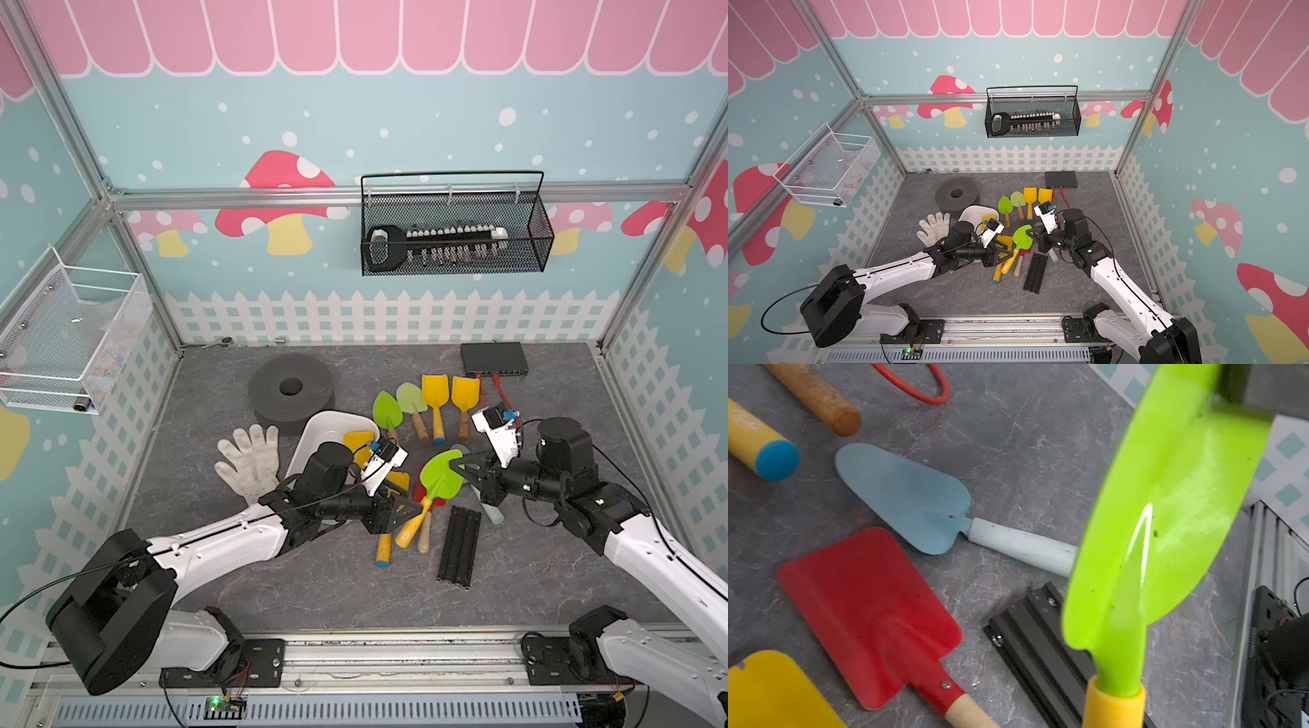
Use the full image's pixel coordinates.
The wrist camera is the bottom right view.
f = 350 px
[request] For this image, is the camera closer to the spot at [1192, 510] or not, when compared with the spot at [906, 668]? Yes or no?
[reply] yes
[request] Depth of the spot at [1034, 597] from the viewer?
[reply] about 26.0 cm
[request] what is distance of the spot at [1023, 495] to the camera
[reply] about 34.3 cm
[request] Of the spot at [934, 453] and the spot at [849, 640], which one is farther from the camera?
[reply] the spot at [934, 453]
